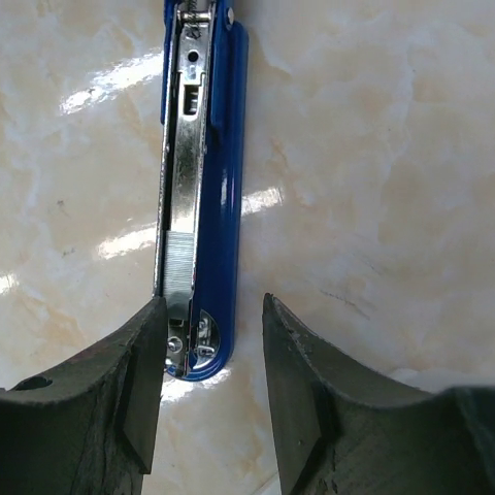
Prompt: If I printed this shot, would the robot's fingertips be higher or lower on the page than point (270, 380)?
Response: In the shot, the robot's fingertips appear higher than point (270, 380).

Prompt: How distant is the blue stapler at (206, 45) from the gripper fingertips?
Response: The distance from the fingertips to the blue stapler is 9.5 cm.

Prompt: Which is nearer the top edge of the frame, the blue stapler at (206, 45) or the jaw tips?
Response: The blue stapler at (206, 45) is nearer the top of the frame than the jaw tips.

